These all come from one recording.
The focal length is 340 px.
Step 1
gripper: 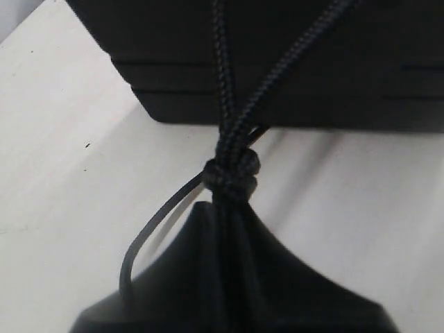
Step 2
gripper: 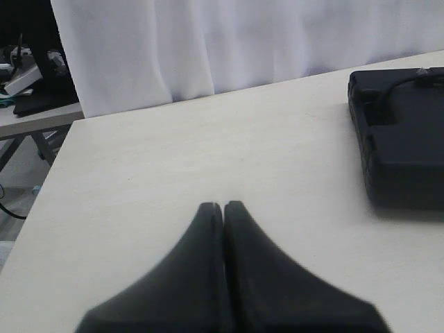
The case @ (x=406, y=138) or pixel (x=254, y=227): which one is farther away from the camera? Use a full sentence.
Depth comparison of the case @ (x=406, y=138) and pixel (x=254, y=227): the farther is the case @ (x=406, y=138).
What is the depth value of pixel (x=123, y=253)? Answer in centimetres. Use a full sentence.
The range from the camera to pixel (x=123, y=253) is 36.1 centimetres.
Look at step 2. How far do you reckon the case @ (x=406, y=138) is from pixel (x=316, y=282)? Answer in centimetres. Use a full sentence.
Measured point to point, the case @ (x=406, y=138) and pixel (x=316, y=282) are 32.9 centimetres apart.
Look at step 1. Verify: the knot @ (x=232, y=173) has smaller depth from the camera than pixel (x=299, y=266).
no
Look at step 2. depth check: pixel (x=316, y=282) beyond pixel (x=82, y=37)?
no
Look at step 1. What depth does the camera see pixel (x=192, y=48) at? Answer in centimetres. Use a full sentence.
The photo places pixel (x=192, y=48) at a depth of 19.8 centimetres.
